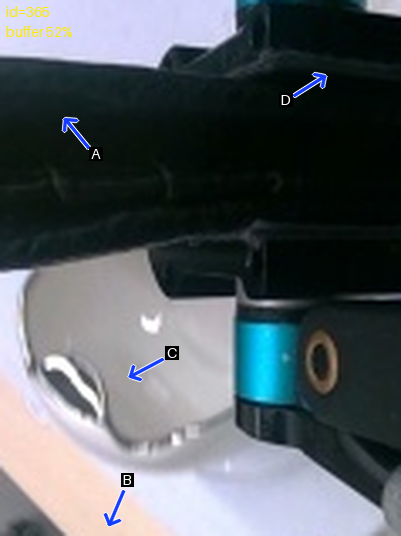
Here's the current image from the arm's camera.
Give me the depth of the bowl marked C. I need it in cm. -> 35.8
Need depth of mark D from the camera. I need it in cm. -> 8.4
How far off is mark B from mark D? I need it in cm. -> 44.7
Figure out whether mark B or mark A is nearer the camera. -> mark A
